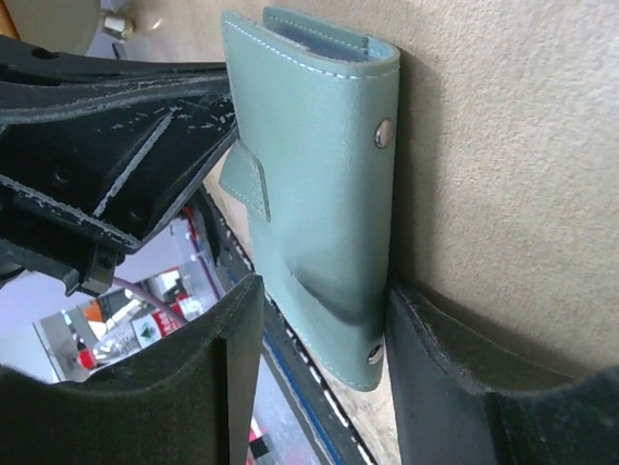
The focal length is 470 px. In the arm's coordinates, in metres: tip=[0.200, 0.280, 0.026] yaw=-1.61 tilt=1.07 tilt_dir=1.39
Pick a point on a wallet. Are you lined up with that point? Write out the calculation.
Wallet: at (314, 72)
Spot straight below the gripper: (323, 281)
Offset right in the image ≈ -0.002 m
Offset up in the image ≈ 0.069 m
Image right, in the arm's axes = (cos(yaw), sin(yaw)) = (cos(-1.61), sin(-1.61)) = (-0.039, -0.999)
Image up, in the arm's axes = (-sin(yaw), cos(yaw)) = (0.999, -0.039)
Move = offset right × image right + offset up × image up = -0.002 × (-0.039, -0.999) + 0.069 × (0.999, -0.039) = (0.069, -0.001) m
New position = tip + move = (0.200, 0.280) + (0.069, -0.001) = (0.269, 0.279) m
Distance to move = √(0.069² + (-0.001)²) = 0.069 m
Lined up (within 0.02 m)? 0.069 ≥ 0.02, so no
